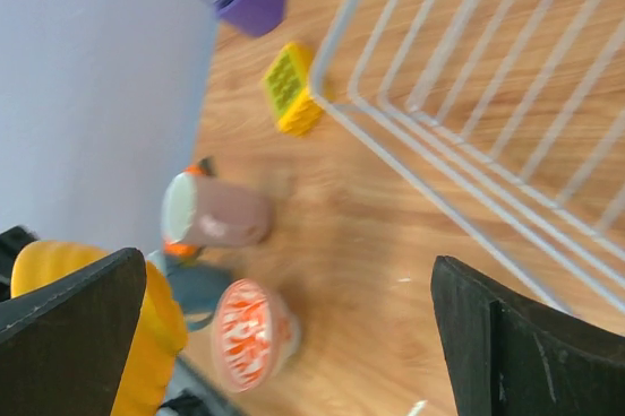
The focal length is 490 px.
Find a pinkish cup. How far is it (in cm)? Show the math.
Location: (219, 214)
Edges: (163, 205), (270, 221)
Span in the image = √((270 - 163)² + (221 - 205)²) = 108 px
Actual span ≈ 12.9 cm
Distance = focal length · actual span / span in the image = 490 · 12.9 / 108 = 58.5 cm
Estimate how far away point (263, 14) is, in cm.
66.2
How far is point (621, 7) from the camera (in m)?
0.31
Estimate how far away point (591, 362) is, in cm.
6.6
